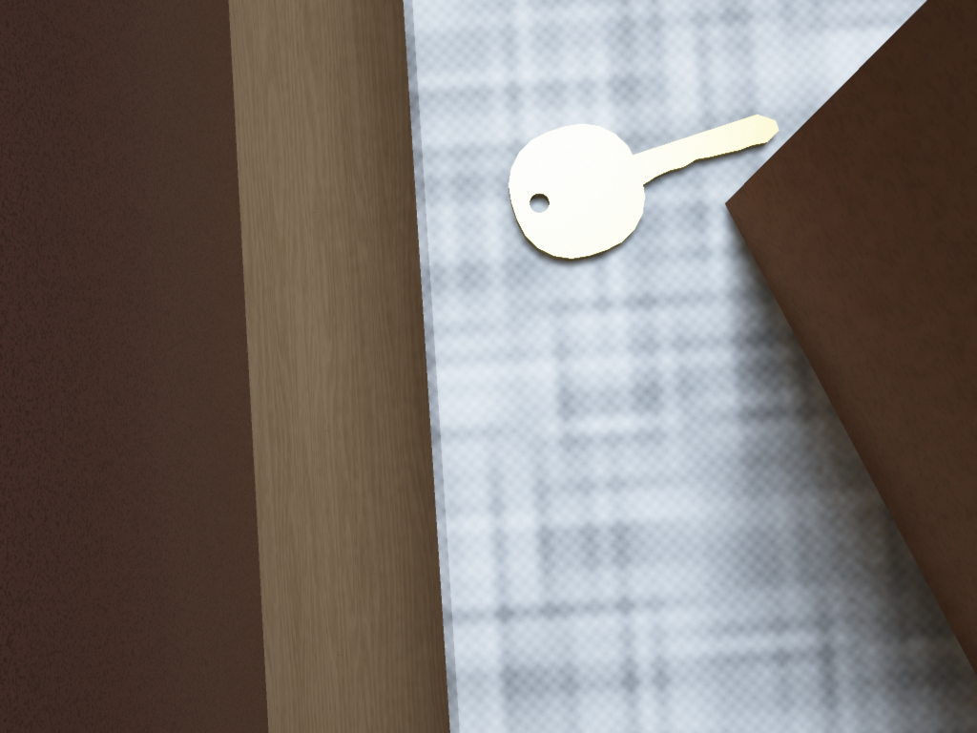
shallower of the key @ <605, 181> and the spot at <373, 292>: The key @ <605, 181>.
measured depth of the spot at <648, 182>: 22.4 centimetres.
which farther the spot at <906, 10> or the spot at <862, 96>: The spot at <906, 10>.
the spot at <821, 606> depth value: 21.9 centimetres.
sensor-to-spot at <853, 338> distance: 19.1 centimetres.
